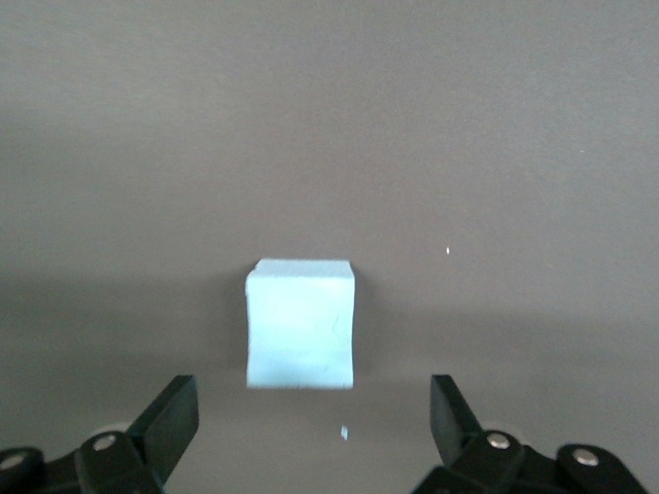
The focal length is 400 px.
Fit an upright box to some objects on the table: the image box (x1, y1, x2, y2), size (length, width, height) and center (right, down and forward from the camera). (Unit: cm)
light blue foam block: [246, 259, 355, 388], [6.5, 5.7, 5.8], [-1.7, 4.2, 24.4] cm

